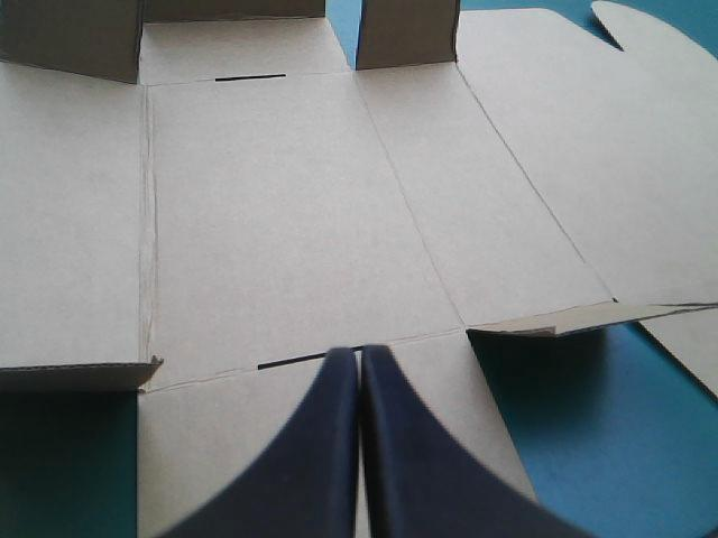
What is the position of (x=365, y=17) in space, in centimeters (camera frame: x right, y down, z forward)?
(0.9, -19.2, 47.6)

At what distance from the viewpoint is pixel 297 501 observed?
0.065 m

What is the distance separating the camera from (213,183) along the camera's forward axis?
39.2 cm

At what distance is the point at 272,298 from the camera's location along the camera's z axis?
0.330 meters

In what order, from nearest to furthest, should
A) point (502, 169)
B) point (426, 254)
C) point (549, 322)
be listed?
point (549, 322)
point (426, 254)
point (502, 169)

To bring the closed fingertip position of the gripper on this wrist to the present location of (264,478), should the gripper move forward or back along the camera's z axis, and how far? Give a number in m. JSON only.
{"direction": "back", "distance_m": 0.049}

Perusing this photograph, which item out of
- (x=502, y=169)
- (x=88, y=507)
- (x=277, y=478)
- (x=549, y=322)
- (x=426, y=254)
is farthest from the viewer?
(x=502, y=169)

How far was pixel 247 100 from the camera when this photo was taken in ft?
1.511

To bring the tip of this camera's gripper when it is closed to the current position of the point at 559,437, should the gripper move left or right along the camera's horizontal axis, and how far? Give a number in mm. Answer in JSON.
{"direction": "right", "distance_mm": 103}

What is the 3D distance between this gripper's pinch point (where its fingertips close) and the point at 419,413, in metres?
0.034

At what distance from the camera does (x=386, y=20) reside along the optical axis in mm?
483

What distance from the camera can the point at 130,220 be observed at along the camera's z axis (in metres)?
0.363

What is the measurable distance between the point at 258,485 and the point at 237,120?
40.2cm

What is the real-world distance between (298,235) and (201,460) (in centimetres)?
15.1

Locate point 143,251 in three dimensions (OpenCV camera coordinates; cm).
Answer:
(-13.2, 0.6, 34.7)

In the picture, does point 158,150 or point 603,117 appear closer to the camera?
point 158,150

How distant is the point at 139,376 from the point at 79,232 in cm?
14.2

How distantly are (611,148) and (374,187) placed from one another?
20.3cm

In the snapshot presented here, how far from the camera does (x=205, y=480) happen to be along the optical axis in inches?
10.22

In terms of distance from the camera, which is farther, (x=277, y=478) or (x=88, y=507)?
(x=88, y=507)

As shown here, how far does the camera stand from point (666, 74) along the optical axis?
53.3cm

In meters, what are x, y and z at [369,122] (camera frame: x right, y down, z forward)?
(0.012, -0.097, 0.453)

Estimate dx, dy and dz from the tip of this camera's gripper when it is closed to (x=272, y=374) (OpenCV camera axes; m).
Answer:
(-0.046, 0.040, 0.177)

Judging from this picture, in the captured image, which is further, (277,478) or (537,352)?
(537,352)

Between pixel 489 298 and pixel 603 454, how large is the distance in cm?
10.3

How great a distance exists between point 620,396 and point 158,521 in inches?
9.50

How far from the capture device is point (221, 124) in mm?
436
